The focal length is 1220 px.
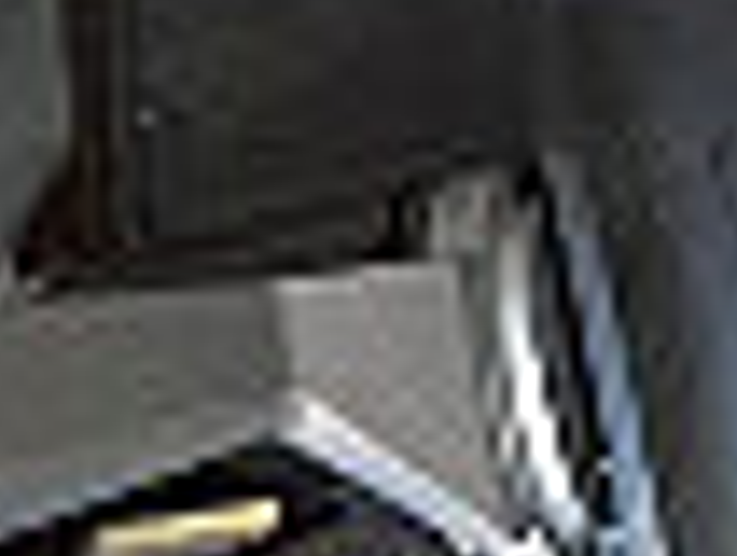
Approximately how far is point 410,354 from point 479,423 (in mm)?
35

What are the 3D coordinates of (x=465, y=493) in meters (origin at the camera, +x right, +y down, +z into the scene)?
(0.024, 0.052, 0.295)

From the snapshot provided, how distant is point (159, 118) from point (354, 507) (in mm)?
263

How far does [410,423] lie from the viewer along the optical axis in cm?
28.2

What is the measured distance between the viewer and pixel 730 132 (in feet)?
1.27

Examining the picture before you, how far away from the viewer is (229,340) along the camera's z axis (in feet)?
0.75

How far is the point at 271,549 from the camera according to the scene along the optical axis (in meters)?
0.25

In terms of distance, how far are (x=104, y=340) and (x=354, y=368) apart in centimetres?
8.4

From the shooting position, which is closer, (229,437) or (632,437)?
(229,437)

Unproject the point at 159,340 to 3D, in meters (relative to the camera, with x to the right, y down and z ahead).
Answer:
(-0.035, 0.010, 0.206)

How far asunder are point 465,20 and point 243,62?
9.4 centimetres

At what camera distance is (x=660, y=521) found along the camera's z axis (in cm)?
36.6

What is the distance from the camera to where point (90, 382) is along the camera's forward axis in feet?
0.61

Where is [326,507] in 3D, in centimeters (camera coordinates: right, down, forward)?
(-0.9, 5.1, 27.5)

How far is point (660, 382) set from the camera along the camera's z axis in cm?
38.6

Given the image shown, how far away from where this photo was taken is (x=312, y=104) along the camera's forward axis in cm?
47.0

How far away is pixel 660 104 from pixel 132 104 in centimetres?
22.1

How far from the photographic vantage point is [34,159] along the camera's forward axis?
19.15 inches

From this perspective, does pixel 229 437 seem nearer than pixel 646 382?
Yes

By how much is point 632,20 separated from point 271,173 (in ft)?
0.50
